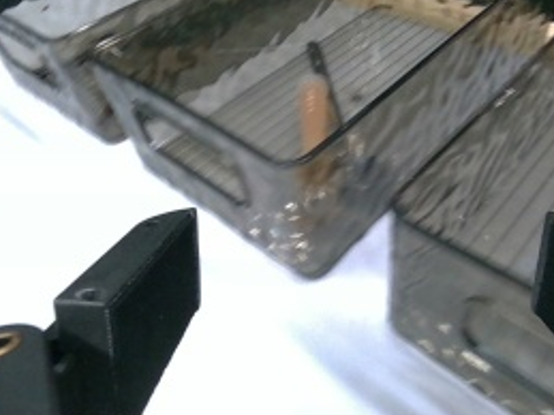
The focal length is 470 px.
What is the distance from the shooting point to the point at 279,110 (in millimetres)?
319

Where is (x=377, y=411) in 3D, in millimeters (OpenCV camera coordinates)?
(39, 79, 177)

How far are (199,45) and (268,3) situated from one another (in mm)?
68

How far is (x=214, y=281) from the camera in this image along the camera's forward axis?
23.1 cm

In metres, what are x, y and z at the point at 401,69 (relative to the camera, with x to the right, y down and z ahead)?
(0.090, -0.100, 0.329)

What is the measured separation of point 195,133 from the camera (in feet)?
0.67

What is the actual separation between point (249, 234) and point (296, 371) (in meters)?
0.07

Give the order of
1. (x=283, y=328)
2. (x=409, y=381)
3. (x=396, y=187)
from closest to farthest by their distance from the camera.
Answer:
(x=409, y=381)
(x=283, y=328)
(x=396, y=187)

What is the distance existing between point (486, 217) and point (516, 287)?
11.7 centimetres

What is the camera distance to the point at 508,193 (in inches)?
9.30

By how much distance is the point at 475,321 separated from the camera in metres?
0.14

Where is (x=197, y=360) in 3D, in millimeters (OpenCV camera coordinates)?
(-33, 66, 205)

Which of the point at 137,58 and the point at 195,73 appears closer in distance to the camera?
the point at 137,58

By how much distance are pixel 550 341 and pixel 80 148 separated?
11.84 inches

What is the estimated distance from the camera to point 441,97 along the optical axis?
22.8 centimetres

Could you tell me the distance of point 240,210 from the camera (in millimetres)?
224

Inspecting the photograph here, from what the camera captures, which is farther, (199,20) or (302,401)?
(199,20)

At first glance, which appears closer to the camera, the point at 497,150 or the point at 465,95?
the point at 497,150

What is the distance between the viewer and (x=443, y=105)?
0.23 m

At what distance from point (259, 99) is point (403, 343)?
0.667ft

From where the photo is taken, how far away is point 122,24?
286mm

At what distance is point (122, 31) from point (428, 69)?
0.19 metres

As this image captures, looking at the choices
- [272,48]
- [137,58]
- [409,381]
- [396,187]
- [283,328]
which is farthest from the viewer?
[272,48]
